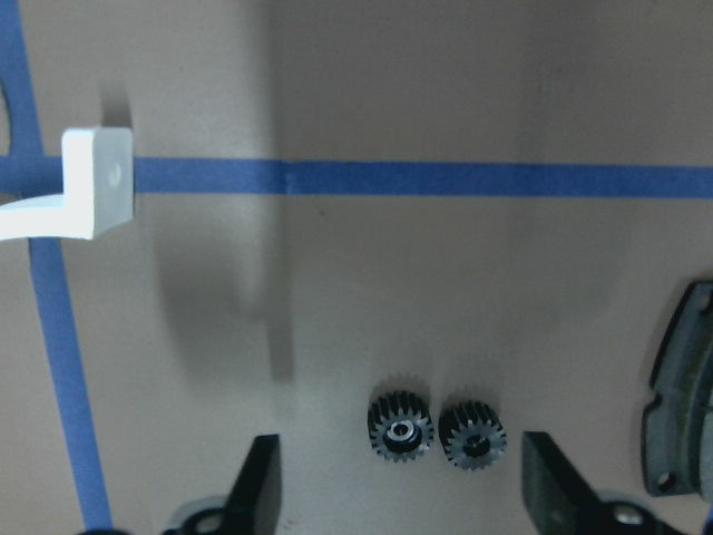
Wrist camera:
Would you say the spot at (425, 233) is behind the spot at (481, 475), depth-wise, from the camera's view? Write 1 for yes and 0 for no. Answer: 0
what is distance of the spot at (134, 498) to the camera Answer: ~18.5 cm
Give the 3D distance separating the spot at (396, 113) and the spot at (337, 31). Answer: ~2.7 cm
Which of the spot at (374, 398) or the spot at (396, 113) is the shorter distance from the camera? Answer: The spot at (396, 113)
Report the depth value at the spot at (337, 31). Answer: ~13.8 cm
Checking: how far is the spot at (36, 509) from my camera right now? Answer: ~18.4 cm
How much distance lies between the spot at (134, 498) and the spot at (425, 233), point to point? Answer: ~14.0 cm
